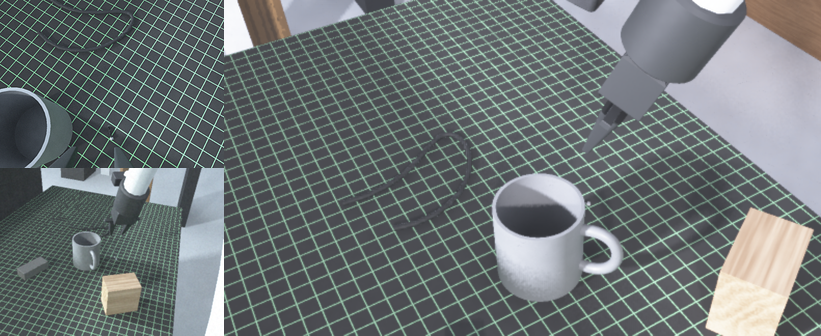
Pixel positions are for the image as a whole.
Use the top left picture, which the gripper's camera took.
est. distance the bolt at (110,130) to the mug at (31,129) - 0.104 meters
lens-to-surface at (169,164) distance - 0.215 meters
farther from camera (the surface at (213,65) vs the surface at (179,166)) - The surface at (213,65)
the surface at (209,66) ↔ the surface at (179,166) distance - 0.146 meters
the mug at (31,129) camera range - 0.225 meters
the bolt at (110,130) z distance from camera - 0.224 meters
